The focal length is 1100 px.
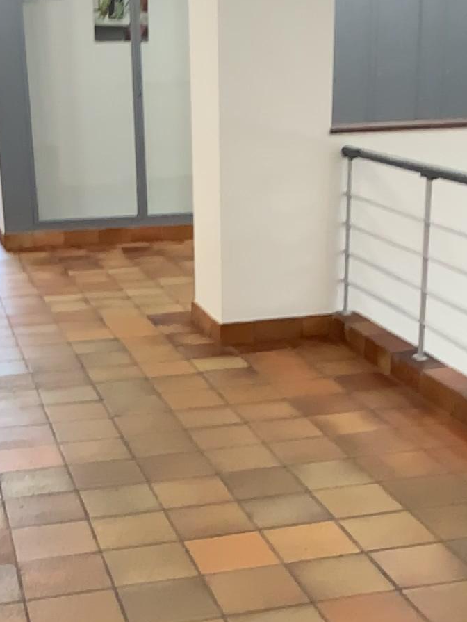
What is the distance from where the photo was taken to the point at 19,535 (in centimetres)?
342

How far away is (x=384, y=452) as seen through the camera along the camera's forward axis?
13.4 ft

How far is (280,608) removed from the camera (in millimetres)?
2939

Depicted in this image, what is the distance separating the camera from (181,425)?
14.4 ft

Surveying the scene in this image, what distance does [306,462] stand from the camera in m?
3.99

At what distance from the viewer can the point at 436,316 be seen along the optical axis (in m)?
4.63
